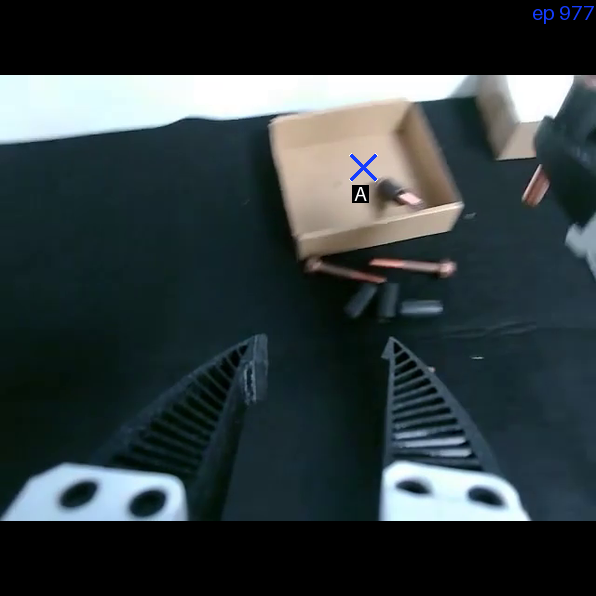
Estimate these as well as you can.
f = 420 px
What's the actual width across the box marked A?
approx. 0.161 metres
